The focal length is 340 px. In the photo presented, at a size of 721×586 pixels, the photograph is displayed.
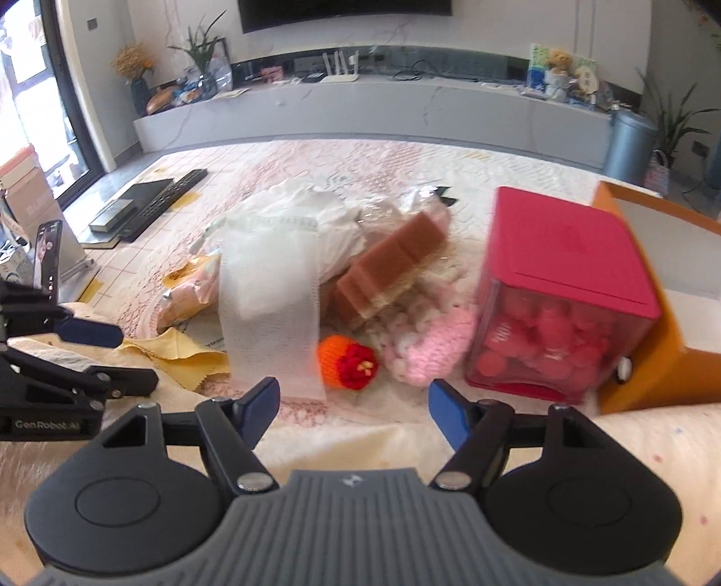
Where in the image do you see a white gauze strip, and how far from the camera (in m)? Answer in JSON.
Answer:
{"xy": [271, 316], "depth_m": 0.266}

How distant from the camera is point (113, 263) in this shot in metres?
0.432

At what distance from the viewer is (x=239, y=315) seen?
0.884 ft

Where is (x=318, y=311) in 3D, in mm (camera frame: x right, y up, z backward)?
(-29, -5, -256)

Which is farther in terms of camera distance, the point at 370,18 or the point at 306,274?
the point at 370,18

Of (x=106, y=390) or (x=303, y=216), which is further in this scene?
(x=303, y=216)

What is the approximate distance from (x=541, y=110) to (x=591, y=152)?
0.371 meters

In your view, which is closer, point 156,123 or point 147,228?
point 147,228

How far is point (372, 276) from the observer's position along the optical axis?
20.7cm

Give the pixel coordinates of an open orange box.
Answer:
(654, 289)

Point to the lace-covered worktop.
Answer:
[406,158]

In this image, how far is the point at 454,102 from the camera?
1440 millimetres

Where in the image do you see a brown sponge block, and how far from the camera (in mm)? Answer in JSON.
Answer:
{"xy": [392, 266], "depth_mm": 210}

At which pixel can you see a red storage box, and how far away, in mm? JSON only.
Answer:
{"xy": [563, 289], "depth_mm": 172}

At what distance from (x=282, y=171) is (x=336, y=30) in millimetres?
1622

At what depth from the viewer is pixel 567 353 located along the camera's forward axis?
0.666 feet

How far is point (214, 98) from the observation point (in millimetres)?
1695

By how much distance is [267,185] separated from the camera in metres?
0.522

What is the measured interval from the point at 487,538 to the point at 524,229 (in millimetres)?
209

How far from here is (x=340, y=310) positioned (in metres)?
0.272

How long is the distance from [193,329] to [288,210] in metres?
0.165

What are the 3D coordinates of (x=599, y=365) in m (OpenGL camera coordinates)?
(0.181, -0.045, -0.202)
